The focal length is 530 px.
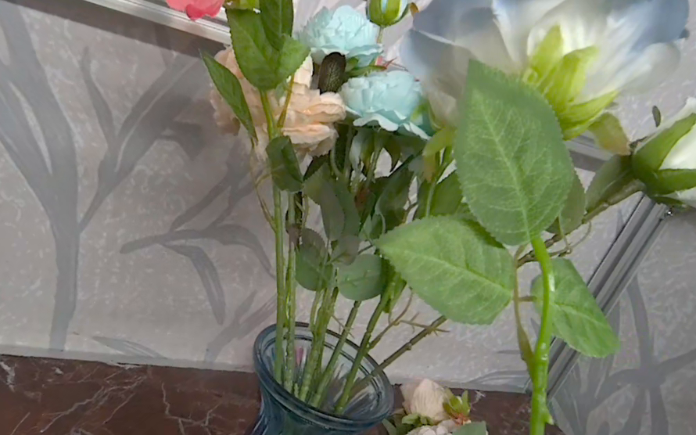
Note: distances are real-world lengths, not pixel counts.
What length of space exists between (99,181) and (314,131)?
314 mm

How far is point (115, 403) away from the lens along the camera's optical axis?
1.757ft

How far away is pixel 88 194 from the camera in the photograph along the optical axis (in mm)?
550

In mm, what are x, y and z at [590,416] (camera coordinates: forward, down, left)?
(936, 310, -385)

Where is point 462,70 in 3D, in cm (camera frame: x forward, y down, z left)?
(21.2, -4.9, -3.9)

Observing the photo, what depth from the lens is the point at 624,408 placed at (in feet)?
2.945

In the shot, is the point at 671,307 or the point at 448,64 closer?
the point at 448,64

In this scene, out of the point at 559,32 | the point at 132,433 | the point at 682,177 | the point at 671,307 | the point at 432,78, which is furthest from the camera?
the point at 671,307

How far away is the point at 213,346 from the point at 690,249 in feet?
2.279

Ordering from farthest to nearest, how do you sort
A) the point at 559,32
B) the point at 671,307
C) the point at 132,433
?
the point at 671,307 > the point at 132,433 > the point at 559,32

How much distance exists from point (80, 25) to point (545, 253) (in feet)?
1.545

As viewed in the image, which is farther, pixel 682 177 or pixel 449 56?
pixel 682 177

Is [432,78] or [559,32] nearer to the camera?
[559,32]

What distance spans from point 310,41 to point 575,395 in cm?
81.4

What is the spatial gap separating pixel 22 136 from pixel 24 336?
0.766 feet

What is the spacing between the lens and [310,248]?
38.7 cm

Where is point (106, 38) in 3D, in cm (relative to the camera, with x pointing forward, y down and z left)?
(50.5, -16.6, 24.1)

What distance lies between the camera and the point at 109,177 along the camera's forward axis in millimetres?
554

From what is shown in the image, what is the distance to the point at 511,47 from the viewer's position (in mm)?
207

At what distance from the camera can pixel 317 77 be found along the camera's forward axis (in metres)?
0.390

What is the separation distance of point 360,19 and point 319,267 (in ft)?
0.539

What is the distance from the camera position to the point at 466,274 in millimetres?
206

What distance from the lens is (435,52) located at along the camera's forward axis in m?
0.220
